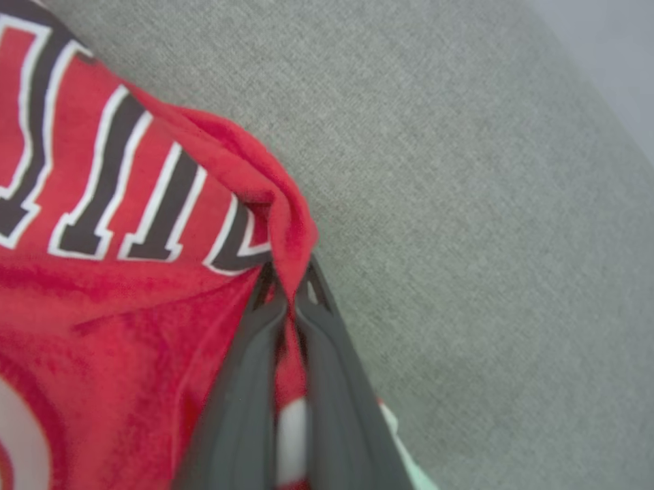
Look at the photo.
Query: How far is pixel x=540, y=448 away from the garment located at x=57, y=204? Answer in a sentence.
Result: It comes to 21 cm.
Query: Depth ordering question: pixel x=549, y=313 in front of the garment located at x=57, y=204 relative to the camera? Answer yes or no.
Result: no
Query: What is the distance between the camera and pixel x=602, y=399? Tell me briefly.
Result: About 18 cm.
